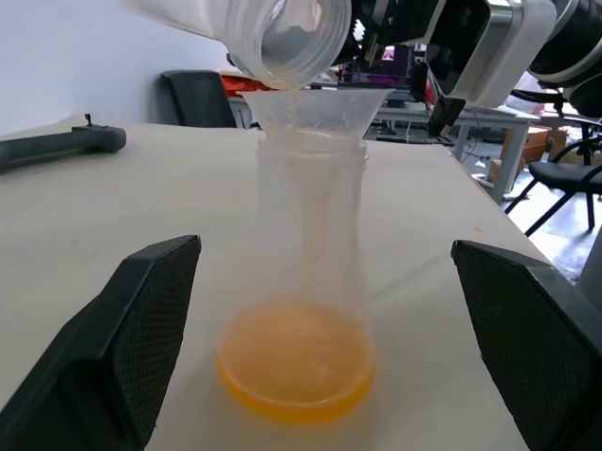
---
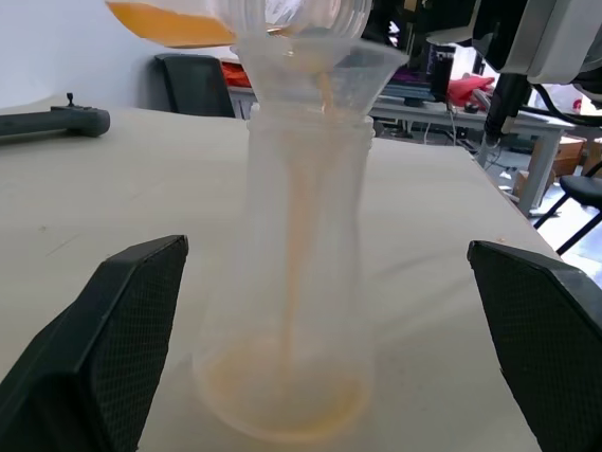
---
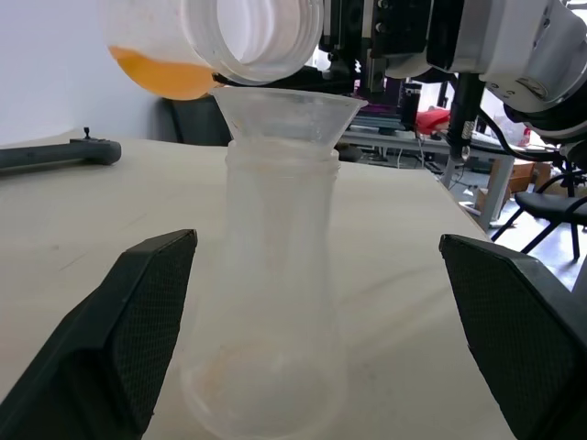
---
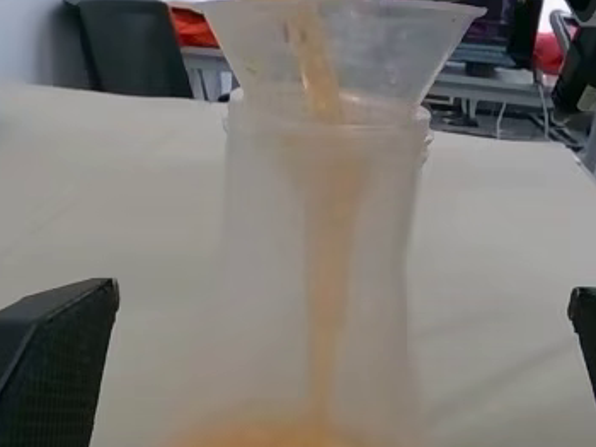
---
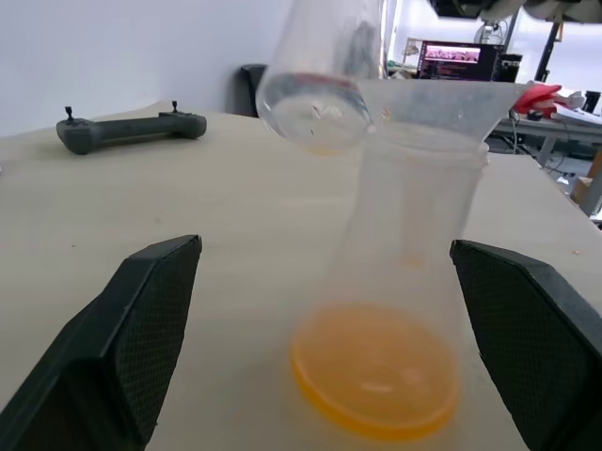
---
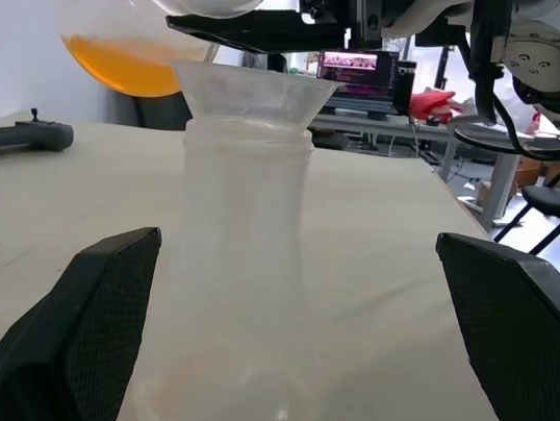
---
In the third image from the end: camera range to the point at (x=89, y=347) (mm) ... 87
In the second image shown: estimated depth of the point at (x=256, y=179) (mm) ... 135
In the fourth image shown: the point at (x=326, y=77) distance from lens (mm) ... 130
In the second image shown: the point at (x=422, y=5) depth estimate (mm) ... 183
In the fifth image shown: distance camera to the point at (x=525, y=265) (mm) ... 71
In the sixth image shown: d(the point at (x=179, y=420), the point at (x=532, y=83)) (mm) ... 301
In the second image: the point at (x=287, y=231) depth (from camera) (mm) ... 138
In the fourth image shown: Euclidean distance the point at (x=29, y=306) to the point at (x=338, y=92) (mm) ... 74
